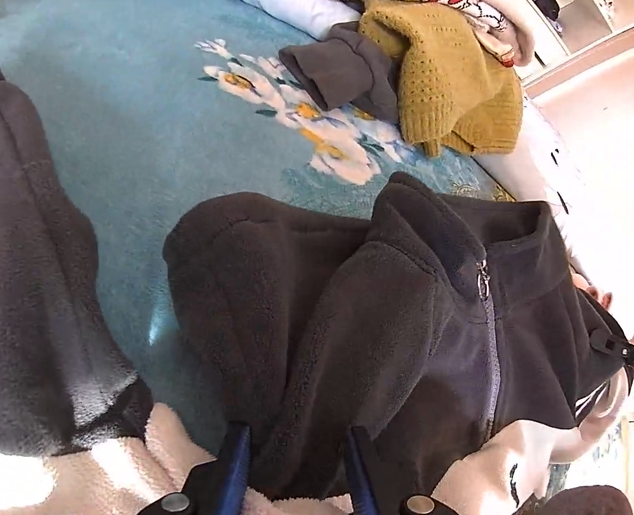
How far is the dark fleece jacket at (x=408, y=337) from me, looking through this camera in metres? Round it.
0.15 m

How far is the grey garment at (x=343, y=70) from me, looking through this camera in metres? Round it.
0.31 m

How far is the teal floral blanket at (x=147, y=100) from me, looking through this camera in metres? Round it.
0.21 m

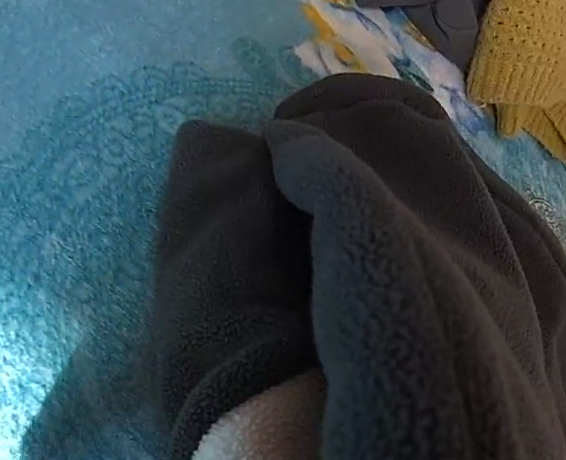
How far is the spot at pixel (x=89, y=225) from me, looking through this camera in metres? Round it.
0.13 m

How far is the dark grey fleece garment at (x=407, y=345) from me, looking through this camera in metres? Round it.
0.07 m

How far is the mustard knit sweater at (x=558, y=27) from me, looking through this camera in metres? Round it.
0.27 m

